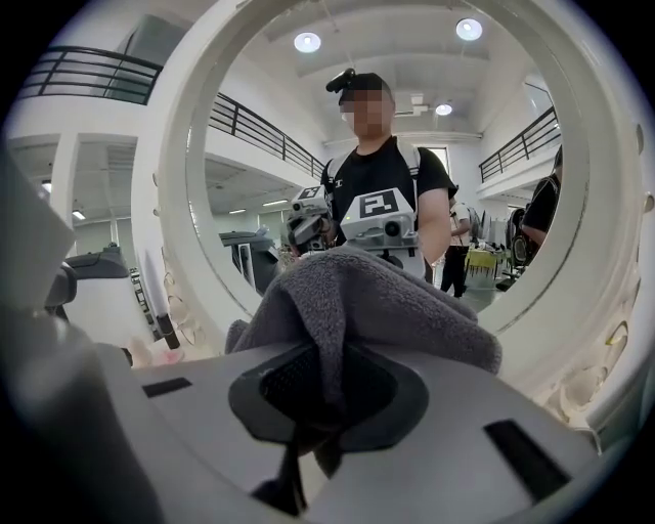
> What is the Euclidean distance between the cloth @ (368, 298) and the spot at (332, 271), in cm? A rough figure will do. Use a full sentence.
Measured in 3D, the distance from the cloth @ (368, 298) to the spot at (332, 271) is 3cm.
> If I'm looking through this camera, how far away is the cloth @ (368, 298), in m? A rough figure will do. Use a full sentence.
The estimated depth of the cloth @ (368, 298) from the camera is 0.09m.
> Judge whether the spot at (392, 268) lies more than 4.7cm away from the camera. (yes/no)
Yes
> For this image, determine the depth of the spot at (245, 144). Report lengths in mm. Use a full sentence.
The spot at (245, 144) appears at a camera distance of 2294mm.
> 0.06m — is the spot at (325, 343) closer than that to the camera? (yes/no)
No
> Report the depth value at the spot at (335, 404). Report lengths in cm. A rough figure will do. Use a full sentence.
Along the camera's viewing axis, the spot at (335, 404) is 9cm out.
